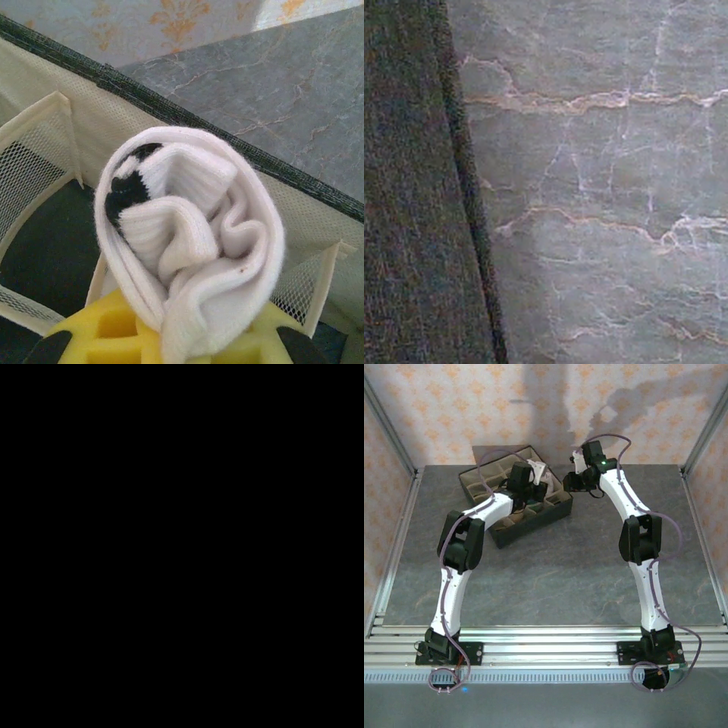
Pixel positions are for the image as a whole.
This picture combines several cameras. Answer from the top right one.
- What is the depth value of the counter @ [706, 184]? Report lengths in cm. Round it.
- Estimated at 19cm.
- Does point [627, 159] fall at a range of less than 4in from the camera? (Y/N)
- N.
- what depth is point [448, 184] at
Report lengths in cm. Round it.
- Maybe 16cm.
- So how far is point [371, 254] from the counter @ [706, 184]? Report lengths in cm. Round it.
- Around 11cm, point to point.
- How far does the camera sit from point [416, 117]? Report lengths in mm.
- Roughly 148mm from the viewpoint.
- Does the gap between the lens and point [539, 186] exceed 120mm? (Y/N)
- Y.
